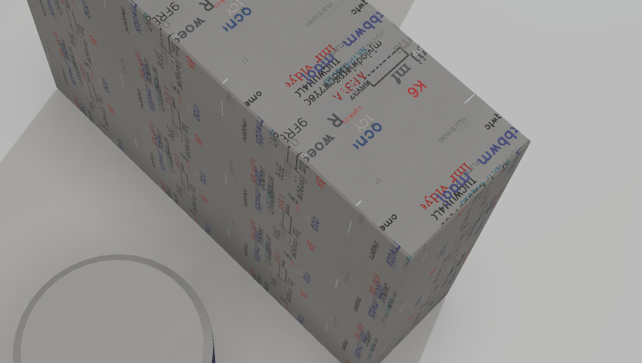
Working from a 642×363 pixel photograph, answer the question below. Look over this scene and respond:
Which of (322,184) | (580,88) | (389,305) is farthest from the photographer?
(580,88)

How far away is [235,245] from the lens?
504 mm

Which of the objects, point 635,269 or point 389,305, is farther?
point 635,269

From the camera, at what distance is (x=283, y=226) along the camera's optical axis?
0.427m

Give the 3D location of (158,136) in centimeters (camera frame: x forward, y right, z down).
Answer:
(47.3, -6.9, -1.9)

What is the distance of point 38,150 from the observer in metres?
0.542

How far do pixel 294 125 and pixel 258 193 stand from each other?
0.208 ft

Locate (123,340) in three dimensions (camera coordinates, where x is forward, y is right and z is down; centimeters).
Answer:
(47.2, -8.4, 6.8)

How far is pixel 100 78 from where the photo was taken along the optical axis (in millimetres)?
479

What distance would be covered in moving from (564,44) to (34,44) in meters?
0.275

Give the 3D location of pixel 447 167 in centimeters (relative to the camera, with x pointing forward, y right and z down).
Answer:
(36.1, 4.1, -0.5)

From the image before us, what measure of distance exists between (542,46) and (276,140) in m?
0.260

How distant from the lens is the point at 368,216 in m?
0.353

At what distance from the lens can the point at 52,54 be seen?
1.687 feet

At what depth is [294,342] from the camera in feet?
1.679

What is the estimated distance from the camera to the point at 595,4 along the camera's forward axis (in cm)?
59.4

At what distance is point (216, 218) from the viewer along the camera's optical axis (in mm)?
497

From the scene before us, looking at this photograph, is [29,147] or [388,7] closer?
[29,147]

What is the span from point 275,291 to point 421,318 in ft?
0.225

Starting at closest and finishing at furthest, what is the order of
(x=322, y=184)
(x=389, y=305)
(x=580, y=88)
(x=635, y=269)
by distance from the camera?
(x=322, y=184), (x=389, y=305), (x=635, y=269), (x=580, y=88)

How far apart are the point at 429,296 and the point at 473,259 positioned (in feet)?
0.232

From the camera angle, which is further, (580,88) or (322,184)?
(580,88)
